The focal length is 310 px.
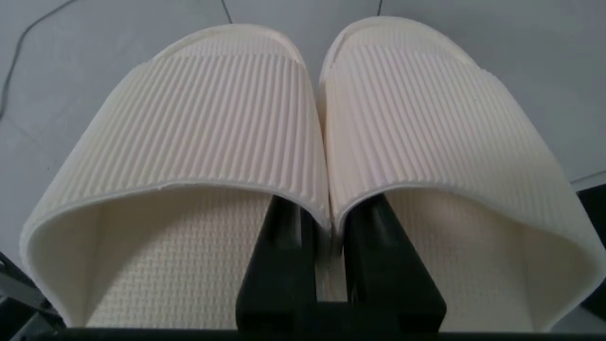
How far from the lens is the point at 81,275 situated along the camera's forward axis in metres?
0.118

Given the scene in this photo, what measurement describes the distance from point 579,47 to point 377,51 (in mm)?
313

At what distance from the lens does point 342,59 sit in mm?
152

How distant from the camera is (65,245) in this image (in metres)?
0.110

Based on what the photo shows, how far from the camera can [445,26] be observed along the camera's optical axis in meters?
0.342

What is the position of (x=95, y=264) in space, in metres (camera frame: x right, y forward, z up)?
(-0.081, 0.122, -0.038)

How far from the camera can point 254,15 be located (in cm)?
45.8

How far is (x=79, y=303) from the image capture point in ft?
0.382

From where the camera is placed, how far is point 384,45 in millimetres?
149

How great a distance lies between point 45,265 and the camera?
4.15 inches

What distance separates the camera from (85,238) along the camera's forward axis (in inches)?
4.62

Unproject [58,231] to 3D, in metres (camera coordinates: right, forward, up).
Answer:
(-0.083, 0.106, -0.021)

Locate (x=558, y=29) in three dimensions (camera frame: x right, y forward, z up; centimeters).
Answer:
(27.3, 32.0, 14.8)
